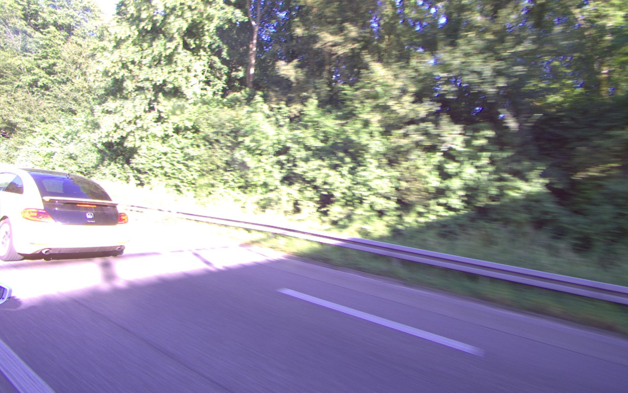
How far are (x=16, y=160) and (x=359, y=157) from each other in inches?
1269

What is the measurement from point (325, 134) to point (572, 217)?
8.75 meters

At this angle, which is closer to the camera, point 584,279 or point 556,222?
point 584,279

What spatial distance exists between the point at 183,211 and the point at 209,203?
3.87ft

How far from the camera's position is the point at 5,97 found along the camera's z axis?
3008 cm

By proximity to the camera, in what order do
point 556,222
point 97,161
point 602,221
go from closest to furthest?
1. point 602,221
2. point 556,222
3. point 97,161

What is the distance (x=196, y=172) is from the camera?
16.8 m

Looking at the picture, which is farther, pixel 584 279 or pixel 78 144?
pixel 78 144

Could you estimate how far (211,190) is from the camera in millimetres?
15621

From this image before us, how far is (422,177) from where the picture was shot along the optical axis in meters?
11.0

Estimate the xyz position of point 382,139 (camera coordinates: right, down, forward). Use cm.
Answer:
(252, -237, 1216)

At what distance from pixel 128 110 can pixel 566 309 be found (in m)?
20.4

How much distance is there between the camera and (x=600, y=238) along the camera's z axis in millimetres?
8342

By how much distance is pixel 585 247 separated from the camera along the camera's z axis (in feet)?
29.7

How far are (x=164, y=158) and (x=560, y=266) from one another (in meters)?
18.2

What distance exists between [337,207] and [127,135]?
15063 mm

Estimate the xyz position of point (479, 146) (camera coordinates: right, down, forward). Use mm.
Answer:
(5557, -1918, 10968)

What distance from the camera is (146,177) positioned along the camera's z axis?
1906cm

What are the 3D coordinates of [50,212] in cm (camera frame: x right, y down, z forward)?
(-387, 10, 472)

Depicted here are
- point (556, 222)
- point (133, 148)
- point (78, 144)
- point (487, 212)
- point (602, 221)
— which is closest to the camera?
point (602, 221)

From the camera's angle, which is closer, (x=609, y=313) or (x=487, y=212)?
(x=609, y=313)

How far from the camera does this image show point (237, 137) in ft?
51.8

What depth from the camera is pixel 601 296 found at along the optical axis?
19.7ft
